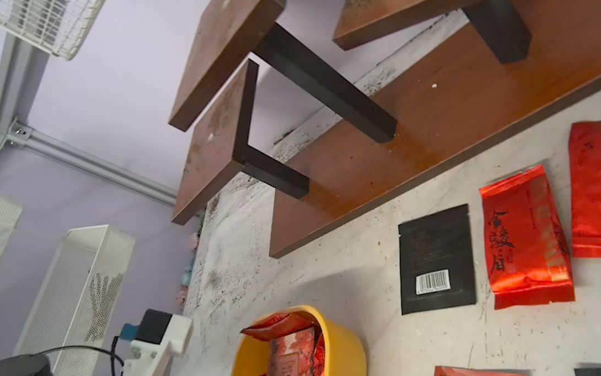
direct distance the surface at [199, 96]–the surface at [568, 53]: 30.4cm
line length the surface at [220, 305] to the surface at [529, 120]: 54.9cm
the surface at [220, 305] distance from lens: 66.2cm
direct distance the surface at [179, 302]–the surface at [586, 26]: 85.7cm
